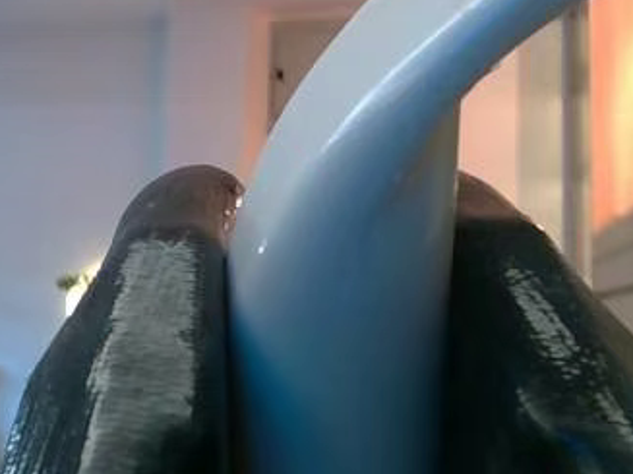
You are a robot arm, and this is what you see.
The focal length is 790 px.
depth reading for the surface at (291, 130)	7.1 centimeters
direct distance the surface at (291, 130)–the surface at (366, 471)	3.1 centimeters
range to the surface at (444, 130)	6.5 centimeters
